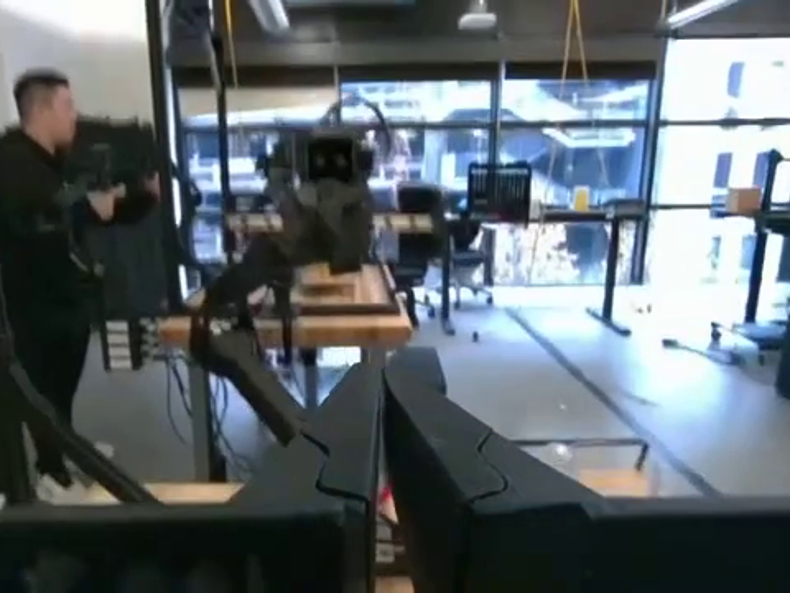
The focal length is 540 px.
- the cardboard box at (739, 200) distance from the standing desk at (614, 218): 83.0 cm
